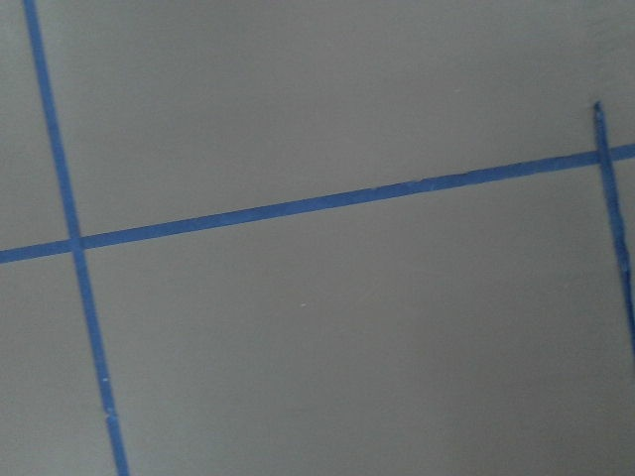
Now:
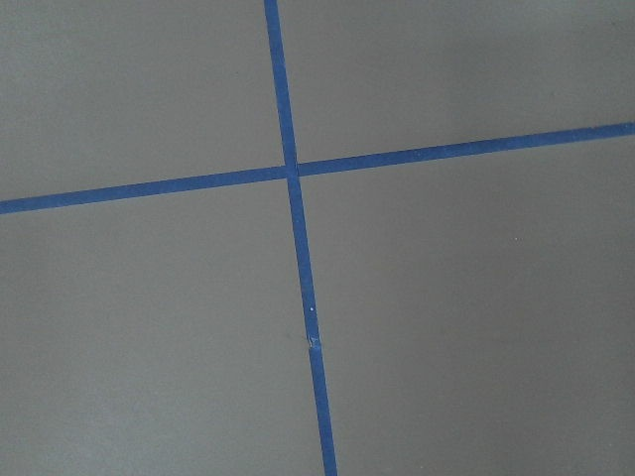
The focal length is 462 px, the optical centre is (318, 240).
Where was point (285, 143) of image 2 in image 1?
[68, 218]
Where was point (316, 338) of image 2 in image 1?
[112, 408]
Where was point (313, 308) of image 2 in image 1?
[106, 379]
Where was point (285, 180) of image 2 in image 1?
[70, 254]
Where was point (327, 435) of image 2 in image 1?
out of view
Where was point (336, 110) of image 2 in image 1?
[116, 183]
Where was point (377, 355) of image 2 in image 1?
[172, 424]
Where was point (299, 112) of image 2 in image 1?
[80, 187]
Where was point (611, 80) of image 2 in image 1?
[391, 137]
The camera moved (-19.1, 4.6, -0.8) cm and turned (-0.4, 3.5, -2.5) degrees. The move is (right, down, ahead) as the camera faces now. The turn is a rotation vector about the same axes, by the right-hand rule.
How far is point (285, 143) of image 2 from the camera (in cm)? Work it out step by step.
Match in image 1: (68, 218)
Lens distortion: small
Without the rotation = (68, 218) rotated by (0.4, -3.5, 2.5) degrees = (31, 202)
Disparity in x = 31 - 285 = -254 px
Pixels from centre = 31 - 318 = -287 px
Depth = (focal length × move right - pixels from centre × move ahead) / disparity = (462 × (-19.1) - (-287) × (-0.8)) / (-254) = (-8824.2 - 229.6) / (-254) = -9053.8 / (-254) = 35.6 cm
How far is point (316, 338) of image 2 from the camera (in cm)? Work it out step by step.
Match in image 1: (112, 408)
Lens distortion: small
Without the rotation = (112, 408) rotated by (0.4, -3.5, 2.5) degrees = (70, 399)
Disparity in x = 70 - 316 = -246 px
Pixels from centre = 70 - 318 = -248 px
Depth = (focal length × move right - pixels from centre × move ahead) / disparity = (462 × (-19.1) - (-248) × (-0.8)) / (-246) = (-8824.2 - 198.4) / (-246) = -9022.6 / (-246) = 36.7 cm
